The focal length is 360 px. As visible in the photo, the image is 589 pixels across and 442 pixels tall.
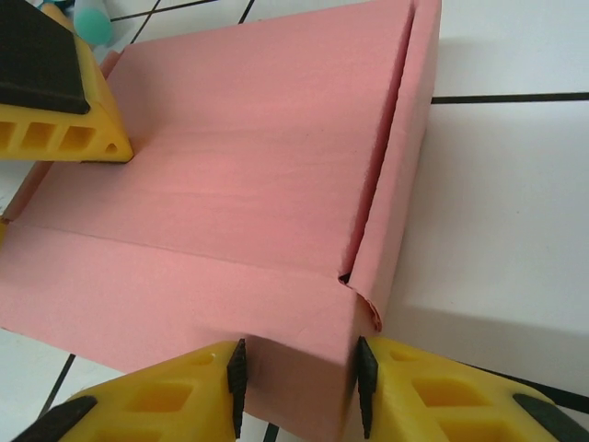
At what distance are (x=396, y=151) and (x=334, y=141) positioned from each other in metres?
0.02

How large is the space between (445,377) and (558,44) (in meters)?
0.14

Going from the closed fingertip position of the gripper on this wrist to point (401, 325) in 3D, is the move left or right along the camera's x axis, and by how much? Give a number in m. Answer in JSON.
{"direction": "right", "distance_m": 0.032}

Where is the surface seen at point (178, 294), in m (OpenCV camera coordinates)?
(-0.033, 0.019, 0.102)

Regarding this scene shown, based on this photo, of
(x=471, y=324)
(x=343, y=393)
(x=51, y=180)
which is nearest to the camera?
(x=343, y=393)

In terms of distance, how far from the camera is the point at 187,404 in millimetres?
61

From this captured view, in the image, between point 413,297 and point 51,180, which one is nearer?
point 413,297

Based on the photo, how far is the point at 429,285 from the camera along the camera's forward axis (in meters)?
0.12

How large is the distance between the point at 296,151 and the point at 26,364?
16.0cm

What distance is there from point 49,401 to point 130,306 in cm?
8.5

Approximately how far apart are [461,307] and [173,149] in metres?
0.11

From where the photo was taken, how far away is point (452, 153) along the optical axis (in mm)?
134

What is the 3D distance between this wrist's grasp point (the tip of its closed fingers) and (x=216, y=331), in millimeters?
23

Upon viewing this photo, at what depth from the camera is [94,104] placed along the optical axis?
0.355 ft

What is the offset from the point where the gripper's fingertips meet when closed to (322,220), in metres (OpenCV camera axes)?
(0.005, -0.036, 0.002)

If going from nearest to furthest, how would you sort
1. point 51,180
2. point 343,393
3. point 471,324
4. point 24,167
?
point 343,393 < point 471,324 < point 51,180 < point 24,167

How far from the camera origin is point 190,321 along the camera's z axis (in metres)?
0.10

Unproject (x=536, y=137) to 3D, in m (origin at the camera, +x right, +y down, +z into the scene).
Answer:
(0.084, -0.030, 0.125)

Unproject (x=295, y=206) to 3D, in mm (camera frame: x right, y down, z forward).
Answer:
(0, -5, 100)

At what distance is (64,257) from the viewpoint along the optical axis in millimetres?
125

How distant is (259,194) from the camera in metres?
0.11

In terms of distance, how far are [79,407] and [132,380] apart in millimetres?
10

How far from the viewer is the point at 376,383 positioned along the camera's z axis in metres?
0.07

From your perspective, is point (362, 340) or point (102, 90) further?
point (102, 90)

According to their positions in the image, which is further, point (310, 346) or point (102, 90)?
point (102, 90)

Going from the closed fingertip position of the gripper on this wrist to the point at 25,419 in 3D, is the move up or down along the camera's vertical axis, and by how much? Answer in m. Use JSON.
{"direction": "down", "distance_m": 0.047}

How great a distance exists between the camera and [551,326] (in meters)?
0.10
